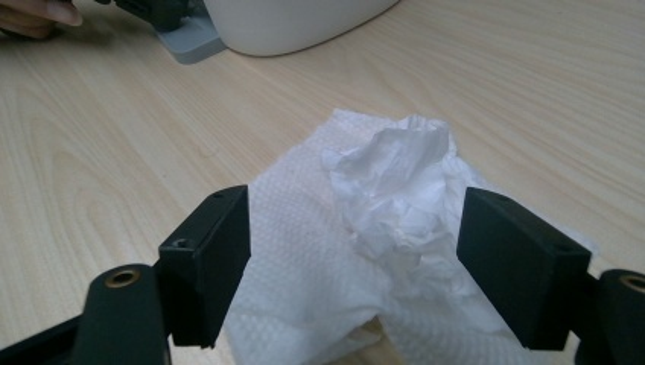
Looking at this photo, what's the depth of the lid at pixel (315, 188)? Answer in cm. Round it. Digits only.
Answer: not visible
Which one's nearer, pixel (17, 151) or pixel (155, 31)?
Answer: pixel (17, 151)
Give the pixel coordinates of any towel.
Answer: (396, 183)
